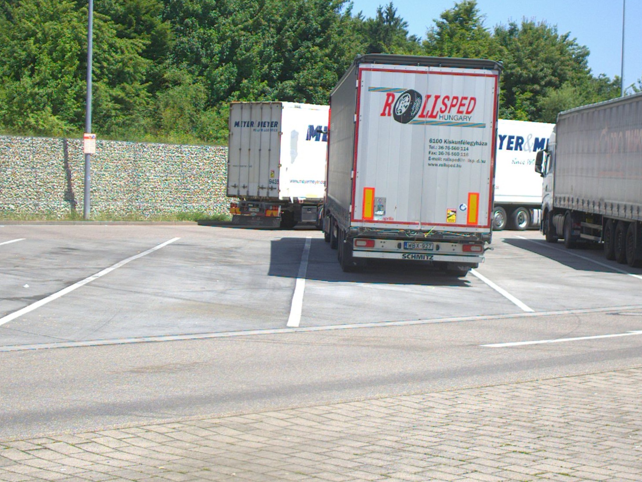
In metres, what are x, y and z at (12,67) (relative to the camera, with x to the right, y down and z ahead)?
(-10.68, -5.94, 52.16)

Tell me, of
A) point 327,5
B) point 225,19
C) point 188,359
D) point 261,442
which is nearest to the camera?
point 261,442

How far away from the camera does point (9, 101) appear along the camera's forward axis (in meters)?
48.8

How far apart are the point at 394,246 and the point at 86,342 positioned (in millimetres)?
11035

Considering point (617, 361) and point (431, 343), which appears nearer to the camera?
point (617, 361)

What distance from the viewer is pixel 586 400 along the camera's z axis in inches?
435

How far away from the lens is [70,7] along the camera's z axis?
52280 millimetres

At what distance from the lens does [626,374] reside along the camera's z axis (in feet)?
40.5

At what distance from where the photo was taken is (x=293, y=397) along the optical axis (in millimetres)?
11666

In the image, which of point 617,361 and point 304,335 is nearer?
point 617,361

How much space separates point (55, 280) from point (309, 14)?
1493 inches

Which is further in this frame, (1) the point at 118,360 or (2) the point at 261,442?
(1) the point at 118,360

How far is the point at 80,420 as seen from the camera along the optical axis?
33.6ft

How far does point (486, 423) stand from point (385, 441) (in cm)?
115

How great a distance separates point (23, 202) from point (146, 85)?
27.2ft

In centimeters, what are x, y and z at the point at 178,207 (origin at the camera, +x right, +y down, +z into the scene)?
(-480, -112, 5095)

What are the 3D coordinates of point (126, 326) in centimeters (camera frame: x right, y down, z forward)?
(-234, 102, 1817)

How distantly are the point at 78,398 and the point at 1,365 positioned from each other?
290 cm

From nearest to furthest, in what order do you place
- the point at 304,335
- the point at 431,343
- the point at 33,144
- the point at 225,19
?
the point at 431,343 < the point at 304,335 < the point at 33,144 < the point at 225,19

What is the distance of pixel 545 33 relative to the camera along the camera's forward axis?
239 feet

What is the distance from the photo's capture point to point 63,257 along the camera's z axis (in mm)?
29847

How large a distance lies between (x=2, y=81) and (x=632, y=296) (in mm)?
27747

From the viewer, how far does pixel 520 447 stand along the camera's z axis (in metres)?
8.85
